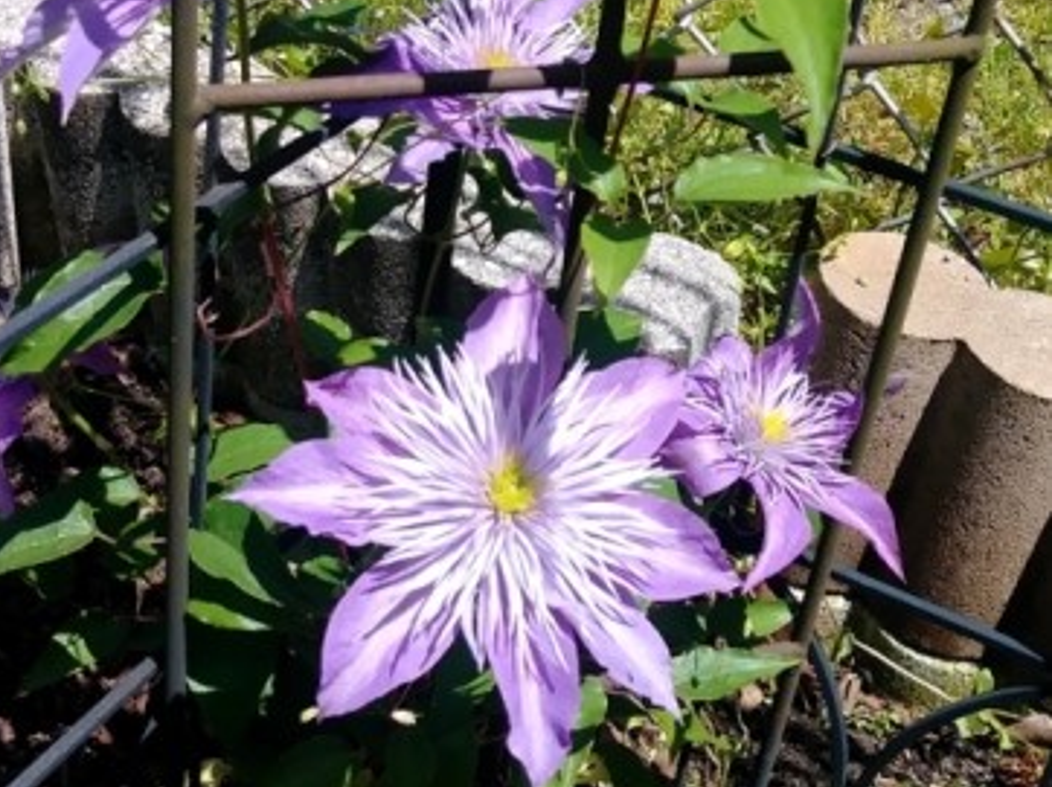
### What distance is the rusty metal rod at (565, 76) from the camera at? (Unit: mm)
803 millimeters

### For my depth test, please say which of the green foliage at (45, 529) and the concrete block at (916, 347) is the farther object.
the concrete block

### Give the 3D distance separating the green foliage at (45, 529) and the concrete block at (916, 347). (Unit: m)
0.434 meters

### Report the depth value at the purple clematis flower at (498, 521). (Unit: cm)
79.2 centimeters

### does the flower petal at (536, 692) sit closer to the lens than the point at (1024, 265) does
yes

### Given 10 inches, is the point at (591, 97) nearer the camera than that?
no

